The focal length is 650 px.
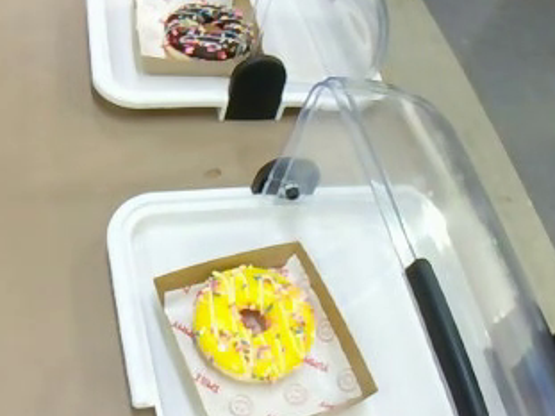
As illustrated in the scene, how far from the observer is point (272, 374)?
459 mm

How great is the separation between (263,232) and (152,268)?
0.334 ft

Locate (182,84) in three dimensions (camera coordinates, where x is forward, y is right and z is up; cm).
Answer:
(62.4, -9.2, 12.2)

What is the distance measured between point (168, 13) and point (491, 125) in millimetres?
1796

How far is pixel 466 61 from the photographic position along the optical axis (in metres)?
2.458

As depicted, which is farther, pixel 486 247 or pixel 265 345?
pixel 265 345

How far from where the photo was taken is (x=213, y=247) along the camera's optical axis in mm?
530

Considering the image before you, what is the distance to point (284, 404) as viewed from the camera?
465 millimetres

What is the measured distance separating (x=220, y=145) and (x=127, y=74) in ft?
0.390

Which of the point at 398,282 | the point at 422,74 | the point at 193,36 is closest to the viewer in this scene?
the point at 398,282

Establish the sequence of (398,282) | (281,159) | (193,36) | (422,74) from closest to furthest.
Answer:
(281,159), (398,282), (193,36), (422,74)

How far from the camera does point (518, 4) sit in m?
2.893

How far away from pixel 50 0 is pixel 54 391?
458 mm

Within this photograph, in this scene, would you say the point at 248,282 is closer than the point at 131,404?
No

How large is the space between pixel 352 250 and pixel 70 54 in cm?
35.4

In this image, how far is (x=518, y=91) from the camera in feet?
7.996

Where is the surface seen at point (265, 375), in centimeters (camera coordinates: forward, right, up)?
(45.8, -0.9, -12.1)

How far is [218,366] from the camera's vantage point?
456 mm

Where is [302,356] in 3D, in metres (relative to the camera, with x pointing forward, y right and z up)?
(0.474, 0.019, -0.110)

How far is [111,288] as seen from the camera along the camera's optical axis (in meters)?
0.499

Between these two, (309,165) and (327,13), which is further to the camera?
(327,13)

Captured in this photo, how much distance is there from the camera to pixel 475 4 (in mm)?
2752

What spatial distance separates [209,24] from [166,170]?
0.593 ft
